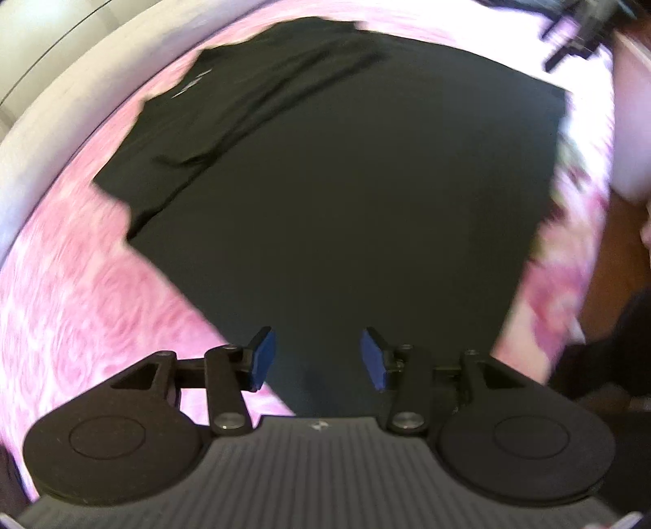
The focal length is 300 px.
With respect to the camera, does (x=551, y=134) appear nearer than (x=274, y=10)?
Yes

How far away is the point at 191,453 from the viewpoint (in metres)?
0.05

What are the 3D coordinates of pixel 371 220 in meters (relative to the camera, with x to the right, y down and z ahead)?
(0.044, -0.036, 0.250)

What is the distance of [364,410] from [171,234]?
0.821ft

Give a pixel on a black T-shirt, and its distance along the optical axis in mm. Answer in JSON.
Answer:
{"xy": [346, 183], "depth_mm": 272}

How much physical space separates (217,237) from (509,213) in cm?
26.7

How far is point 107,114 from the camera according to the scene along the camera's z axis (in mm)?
490

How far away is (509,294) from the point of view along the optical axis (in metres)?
0.20

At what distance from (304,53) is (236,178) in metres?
0.25

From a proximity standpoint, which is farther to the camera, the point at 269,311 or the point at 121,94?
the point at 121,94

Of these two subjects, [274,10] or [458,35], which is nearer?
[458,35]

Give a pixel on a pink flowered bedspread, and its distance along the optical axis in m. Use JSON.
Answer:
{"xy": [81, 305], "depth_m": 0.287}

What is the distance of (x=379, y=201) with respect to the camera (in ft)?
0.84

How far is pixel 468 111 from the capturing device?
27.6 cm

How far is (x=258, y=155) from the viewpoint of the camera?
315 mm

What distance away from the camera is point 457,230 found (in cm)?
22.9

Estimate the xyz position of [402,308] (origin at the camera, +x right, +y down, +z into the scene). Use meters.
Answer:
(0.061, 0.032, 0.215)

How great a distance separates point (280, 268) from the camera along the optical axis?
0.25 metres

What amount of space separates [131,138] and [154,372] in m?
0.48
